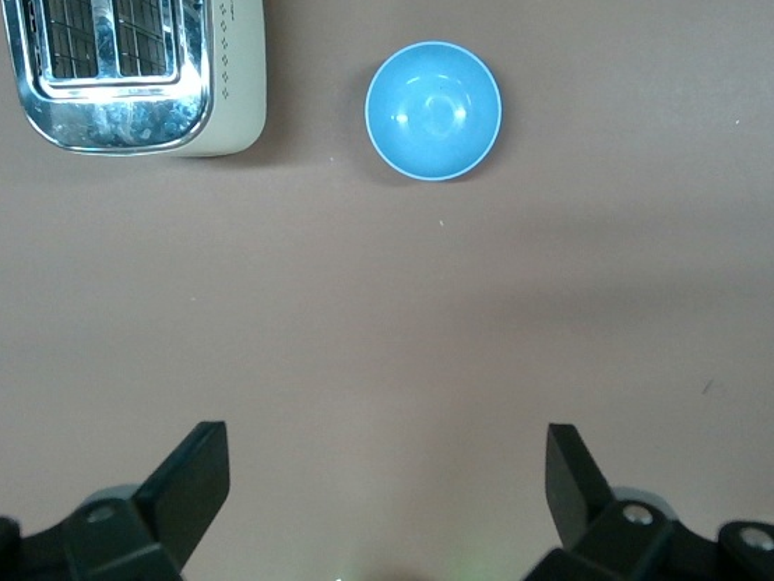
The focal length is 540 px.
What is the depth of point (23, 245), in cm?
60.6
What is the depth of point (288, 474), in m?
0.653
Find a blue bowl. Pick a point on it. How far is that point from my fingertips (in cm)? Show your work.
Where the fingertips would meet: at (386, 456), depth ≈ 16.4 cm
Blue bowl: at (432, 111), depth ≈ 56.7 cm
Forward = object depth - fingertip depth = 56.7 - 16.4 = 40.3 cm
Right of the fingertips ≈ 2.3 cm
Down from the fingertips ≈ -21.0 cm
Straight-line distance = √(forward² + right² + down²) = √(40.3² + 2.3² + (-21.0)²) = 45.5 cm
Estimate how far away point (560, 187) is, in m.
0.602
